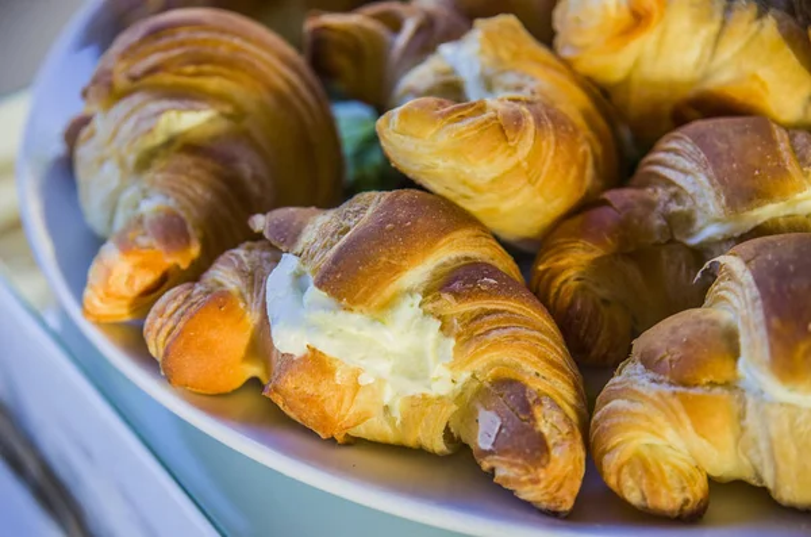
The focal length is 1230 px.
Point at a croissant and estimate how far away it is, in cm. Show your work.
Position in the image: (421, 341)
Edges: (258, 217), (583, 463)
Span in pixels = sqrt((583 - 258)^2 + (463 - 217)^2) = 408 px
Physical span: about 9.5 cm
Distance from the camera = focal length * physical span / span in pixels = 1230 * 9.5 / 408 = 28.6 cm
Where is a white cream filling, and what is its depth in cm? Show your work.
Position in the image: (361, 336)
Edges: (266, 294), (458, 379)
Span in pixels = sqrt((458 - 266)^2 + (379 - 294)^2) = 210 px
Physical span: about 4.9 cm
Distance from the camera = focal length * physical span / span in pixels = 1230 * 4.9 / 210 = 28.7 cm
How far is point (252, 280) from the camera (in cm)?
31.8
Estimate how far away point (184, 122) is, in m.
0.361
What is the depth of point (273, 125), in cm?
37.7
